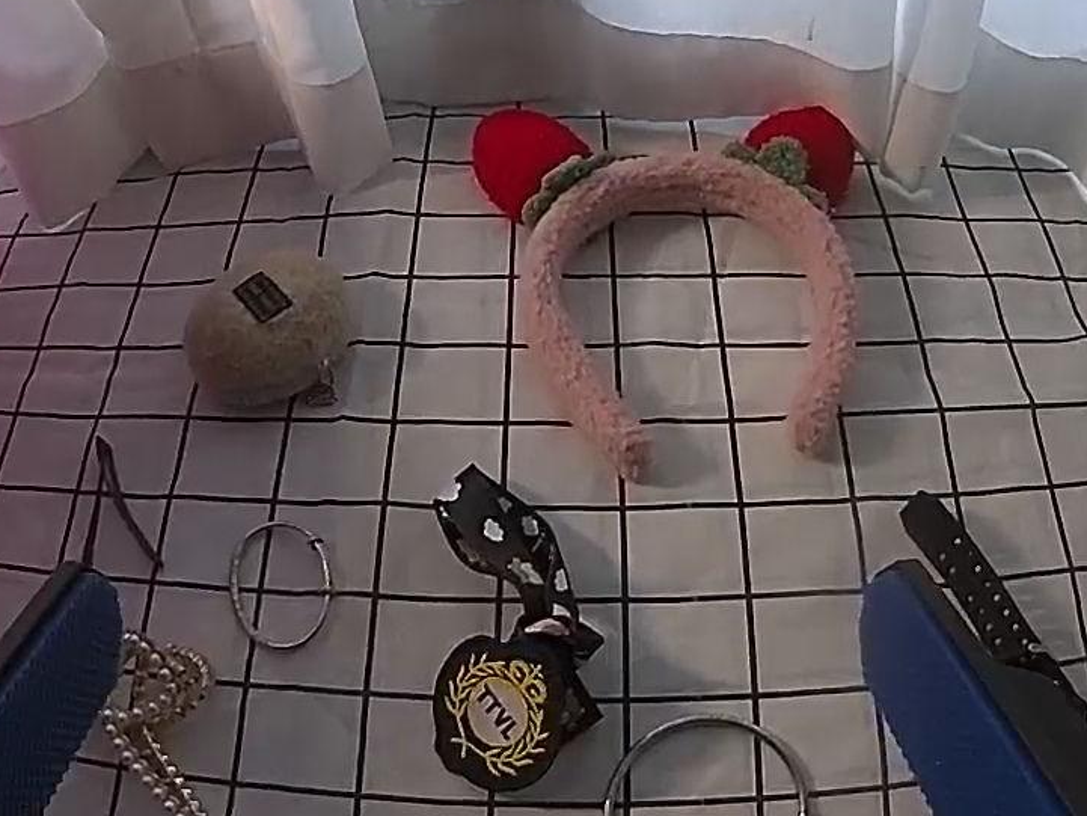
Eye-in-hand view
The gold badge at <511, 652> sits 29.3 centimetres from the camera.
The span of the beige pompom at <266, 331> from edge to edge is 7.2 centimetres.
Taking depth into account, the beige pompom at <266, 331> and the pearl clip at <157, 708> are 15.5 centimetres apart.
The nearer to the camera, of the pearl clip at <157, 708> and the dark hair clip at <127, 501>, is the pearl clip.
